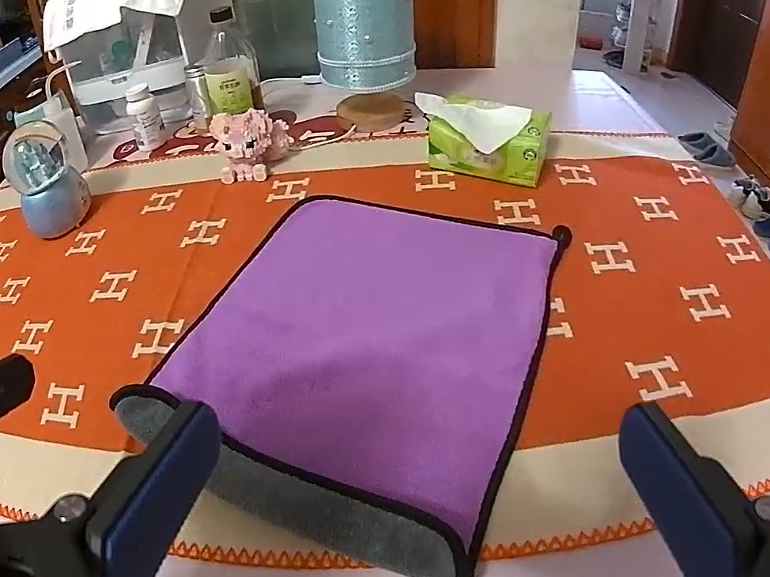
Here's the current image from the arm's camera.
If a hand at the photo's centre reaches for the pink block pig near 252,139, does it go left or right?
left
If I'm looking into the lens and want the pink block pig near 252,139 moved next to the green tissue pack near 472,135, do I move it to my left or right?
left
